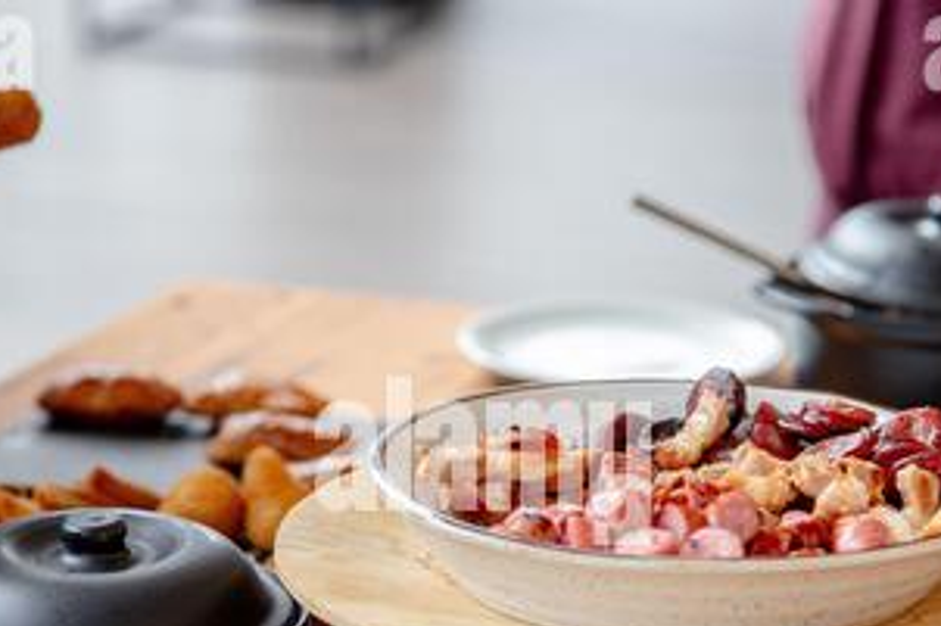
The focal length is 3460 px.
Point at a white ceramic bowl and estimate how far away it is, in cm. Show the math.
Position in the image: (665, 580)
Edge pixels: (384, 493), (939, 580)
Apparent size = sqrt((939 - 384)**2 + (580 - 493)**2) = 562 px
True size ~ 24.9 cm
Distance = focal length * true size / apparent size = 3460 * 24.9 / 562 = 153.3 cm
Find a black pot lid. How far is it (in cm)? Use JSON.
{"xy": [88, 605], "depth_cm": 159.4}
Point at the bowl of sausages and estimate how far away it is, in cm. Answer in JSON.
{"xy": [690, 509], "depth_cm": 157.0}
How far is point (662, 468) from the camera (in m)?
1.662
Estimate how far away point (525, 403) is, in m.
1.739
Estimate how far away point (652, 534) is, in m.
1.548
